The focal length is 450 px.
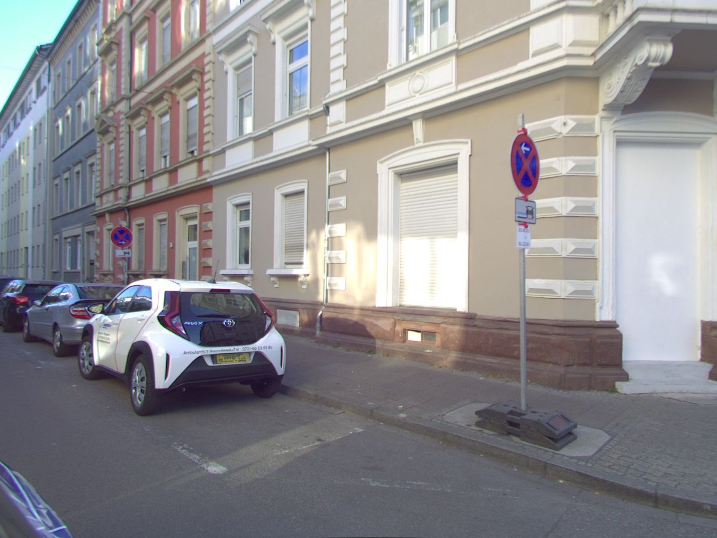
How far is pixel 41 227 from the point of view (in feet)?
101

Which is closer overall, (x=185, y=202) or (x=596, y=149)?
(x=596, y=149)

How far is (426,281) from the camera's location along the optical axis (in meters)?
7.86

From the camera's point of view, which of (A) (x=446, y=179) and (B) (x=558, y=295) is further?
(A) (x=446, y=179)

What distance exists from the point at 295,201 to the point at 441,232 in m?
4.44

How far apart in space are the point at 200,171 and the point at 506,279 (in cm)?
1093

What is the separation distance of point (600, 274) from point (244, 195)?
30.3ft

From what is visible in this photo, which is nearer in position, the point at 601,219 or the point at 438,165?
the point at 601,219

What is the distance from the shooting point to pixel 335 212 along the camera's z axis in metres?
9.23

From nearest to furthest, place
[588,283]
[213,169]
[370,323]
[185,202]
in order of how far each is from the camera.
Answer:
[588,283], [370,323], [213,169], [185,202]

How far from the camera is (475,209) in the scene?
688 cm

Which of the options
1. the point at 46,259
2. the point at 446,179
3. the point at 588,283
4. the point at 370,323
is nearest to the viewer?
the point at 588,283

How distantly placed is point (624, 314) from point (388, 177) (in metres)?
4.40

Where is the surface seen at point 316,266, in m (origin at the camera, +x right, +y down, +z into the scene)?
(-0.94, -0.05, 10.01)

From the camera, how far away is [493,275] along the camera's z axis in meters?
6.64

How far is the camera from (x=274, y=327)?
5.87 m

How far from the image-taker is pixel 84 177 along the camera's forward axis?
77.6 ft

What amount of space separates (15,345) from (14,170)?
38.1 m

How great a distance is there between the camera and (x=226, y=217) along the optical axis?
12844 mm

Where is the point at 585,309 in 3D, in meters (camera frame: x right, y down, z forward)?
(3.02, 0.52, 5.82)

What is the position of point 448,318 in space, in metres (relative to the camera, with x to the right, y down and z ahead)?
(1.43, 0.76, 7.06)

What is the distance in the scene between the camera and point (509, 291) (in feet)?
21.1

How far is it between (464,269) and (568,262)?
160 centimetres
